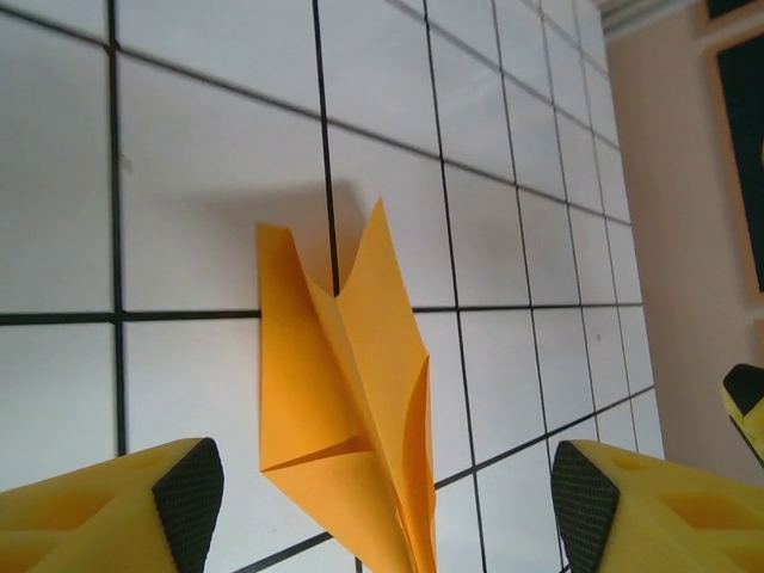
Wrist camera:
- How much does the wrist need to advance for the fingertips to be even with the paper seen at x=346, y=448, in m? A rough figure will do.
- 0.10 metres.
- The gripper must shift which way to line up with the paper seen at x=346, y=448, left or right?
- Left.
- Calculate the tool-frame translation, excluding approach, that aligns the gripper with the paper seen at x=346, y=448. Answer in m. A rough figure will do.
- Left 0.02 metres, then down 0.10 metres.
